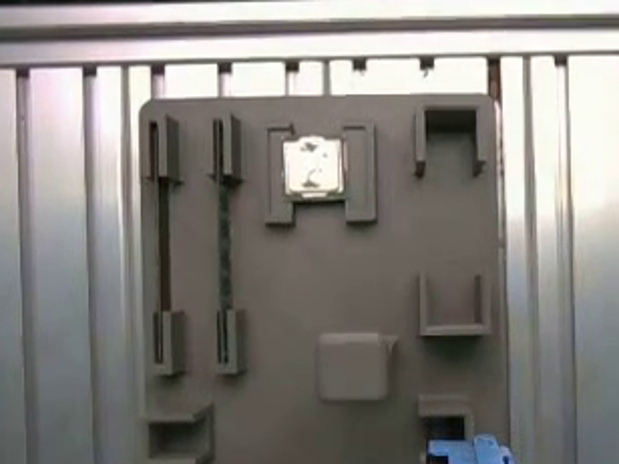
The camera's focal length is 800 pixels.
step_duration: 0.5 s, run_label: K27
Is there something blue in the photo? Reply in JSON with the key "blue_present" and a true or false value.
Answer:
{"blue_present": true}
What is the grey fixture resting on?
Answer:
A ridged, silvery metal surface
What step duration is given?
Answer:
0.5 s
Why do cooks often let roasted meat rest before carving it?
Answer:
Resting helps the meat hold on to its juices when it is cut.
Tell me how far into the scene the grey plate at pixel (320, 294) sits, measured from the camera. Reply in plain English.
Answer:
0.467 m or so.
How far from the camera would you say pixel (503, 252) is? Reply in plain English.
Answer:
0.465 m or so.
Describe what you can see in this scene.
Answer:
A grey plastic fixture with several raised holders sits on a ridged, silvery metal surface. A small shiny square part rests between two brackets near the top, and thin boards stand in slots on the left. Something blue is partly visible at the bottom edge.
